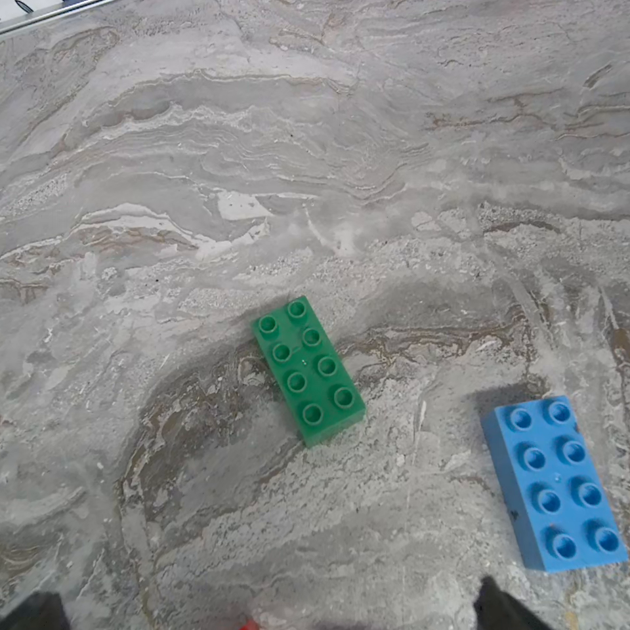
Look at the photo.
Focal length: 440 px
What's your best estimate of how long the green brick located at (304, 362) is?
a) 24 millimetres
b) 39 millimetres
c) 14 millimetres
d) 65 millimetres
d) 65 millimetres

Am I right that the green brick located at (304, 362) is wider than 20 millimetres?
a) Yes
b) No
a) Yes

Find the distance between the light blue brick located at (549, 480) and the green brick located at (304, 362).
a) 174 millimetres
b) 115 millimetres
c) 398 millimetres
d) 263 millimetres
b) 115 millimetres

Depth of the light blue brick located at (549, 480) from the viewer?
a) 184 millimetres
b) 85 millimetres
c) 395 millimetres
a) 184 millimetres

